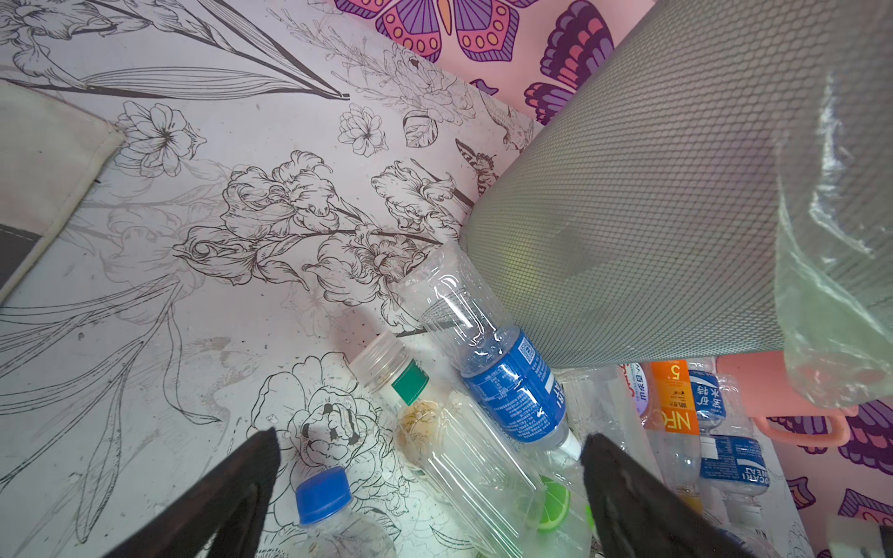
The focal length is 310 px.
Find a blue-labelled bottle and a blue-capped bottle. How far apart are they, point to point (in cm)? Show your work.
Blue-labelled bottle: at (500, 368), depth ≈ 24.8 cm
Blue-capped bottle: at (342, 533), depth ≈ 21.1 cm
Offset in the image plane ≈ 14.8 cm
Depth offset = 24.8 - 21.1 = 3.7 cm
Straight-line distance = √(offset in the image plane² + depth offset²) = √(14.8² + 3.7²) = 15.3 cm
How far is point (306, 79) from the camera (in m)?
0.33
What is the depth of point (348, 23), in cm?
39.0
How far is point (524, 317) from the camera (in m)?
0.28
